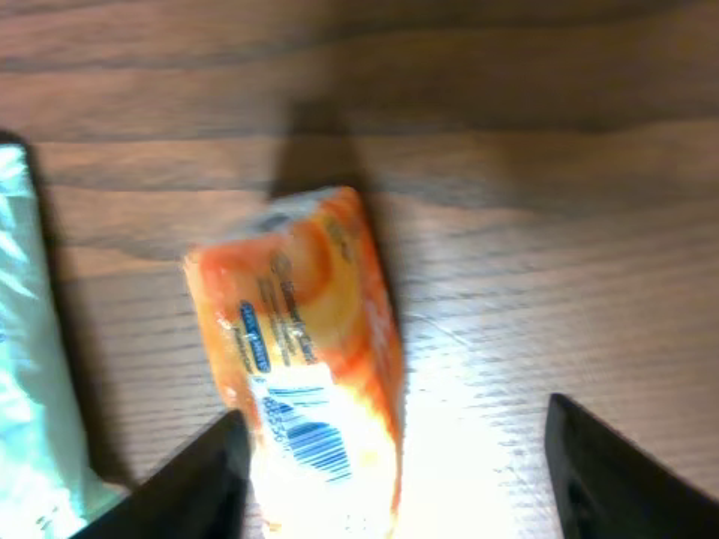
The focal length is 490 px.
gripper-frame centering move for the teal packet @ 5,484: left: 10.0 cm, down: 3.3 cm
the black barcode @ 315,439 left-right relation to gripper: left
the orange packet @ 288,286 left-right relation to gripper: left
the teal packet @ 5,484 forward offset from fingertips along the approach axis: 1.9 cm
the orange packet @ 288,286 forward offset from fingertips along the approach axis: 0.6 cm
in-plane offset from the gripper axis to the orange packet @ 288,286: left: 1.7 cm, up: 3.2 cm
